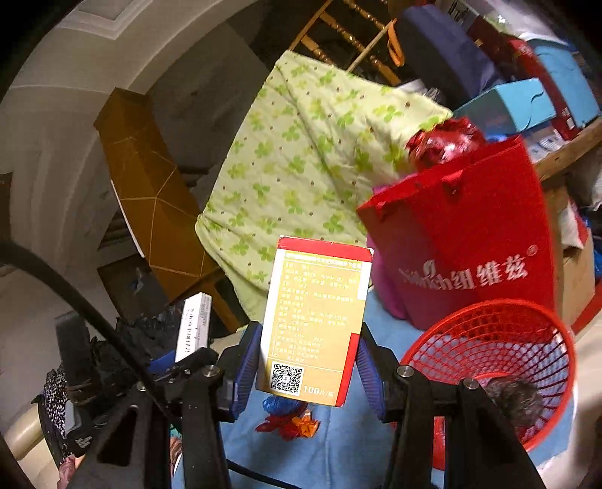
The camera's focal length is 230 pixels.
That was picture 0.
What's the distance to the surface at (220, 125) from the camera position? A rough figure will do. I'd estimate 2973 mm.
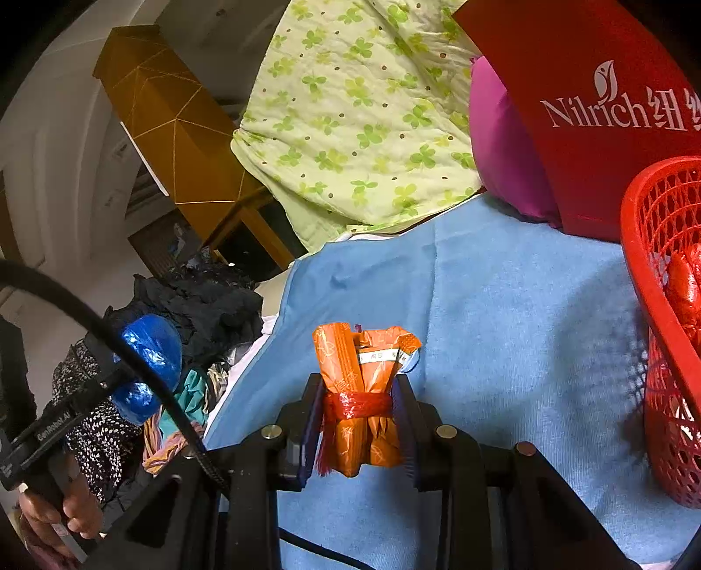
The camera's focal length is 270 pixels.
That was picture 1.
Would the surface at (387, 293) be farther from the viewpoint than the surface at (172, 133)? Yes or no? no
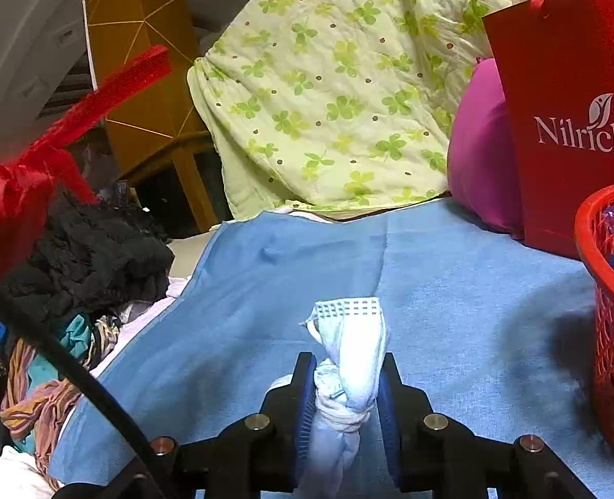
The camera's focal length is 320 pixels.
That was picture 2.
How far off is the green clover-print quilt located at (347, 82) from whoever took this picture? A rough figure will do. Depth: 1005 mm.
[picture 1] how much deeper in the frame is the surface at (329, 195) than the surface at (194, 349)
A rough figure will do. Something like 233 mm.
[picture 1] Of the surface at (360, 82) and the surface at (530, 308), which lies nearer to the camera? The surface at (530, 308) is closest.
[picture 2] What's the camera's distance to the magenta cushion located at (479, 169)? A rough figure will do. I'd estimate 462 mm.
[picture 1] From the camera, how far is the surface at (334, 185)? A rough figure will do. Looks like 950 mm.
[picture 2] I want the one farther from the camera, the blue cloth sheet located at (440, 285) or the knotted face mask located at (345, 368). It's the blue cloth sheet.
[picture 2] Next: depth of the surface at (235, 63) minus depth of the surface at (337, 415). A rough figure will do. 1013 mm.
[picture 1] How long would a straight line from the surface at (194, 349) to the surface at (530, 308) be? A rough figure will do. I get 833 mm.
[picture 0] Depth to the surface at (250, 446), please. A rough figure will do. 416 mm from the camera.
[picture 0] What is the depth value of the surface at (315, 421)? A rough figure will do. It's 393 mm away.
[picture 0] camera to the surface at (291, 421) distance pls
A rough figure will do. Roughly 413 mm.
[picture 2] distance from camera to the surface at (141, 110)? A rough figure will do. Around 1088 mm.
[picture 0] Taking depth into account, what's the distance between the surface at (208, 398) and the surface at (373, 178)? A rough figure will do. Approximately 860 mm.
